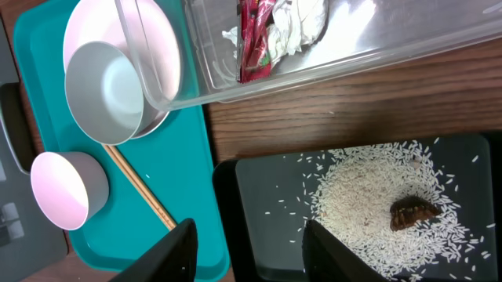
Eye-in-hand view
### is the pink bowl located at 70,188 narrow enough for a gripper opening of 20 cm? (yes/no)
yes

### For the rice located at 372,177 to end up at the teal tray located at 168,156, does it shift right or left?
left

### Taking the teal tray located at 168,156 as the reference point, is the pink bowl located at 70,188 to the right or to the left in the picture?
left

### If the pink bowl located at 70,188 is the reference, is the rice closer to the camera or farther away?
closer

